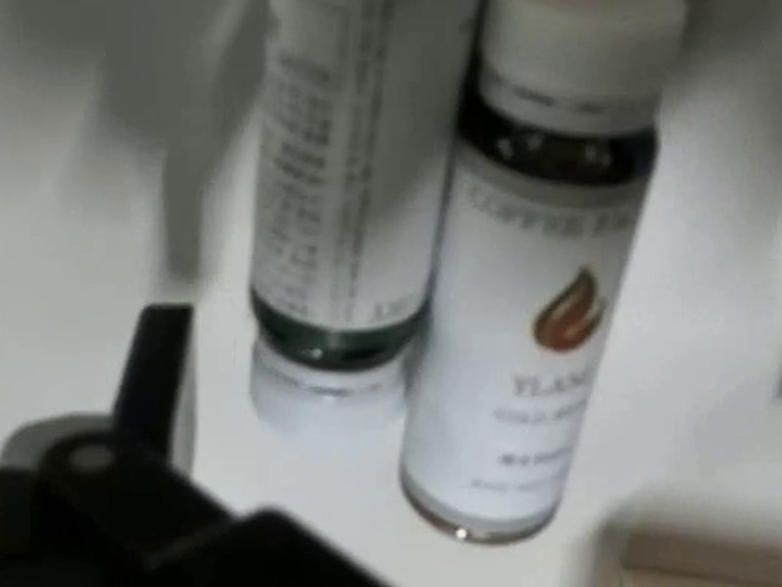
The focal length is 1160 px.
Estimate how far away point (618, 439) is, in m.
0.179
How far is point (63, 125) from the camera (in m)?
0.164
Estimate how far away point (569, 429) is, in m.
0.156
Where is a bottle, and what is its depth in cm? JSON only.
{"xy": [579, 41], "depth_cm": 12.8}
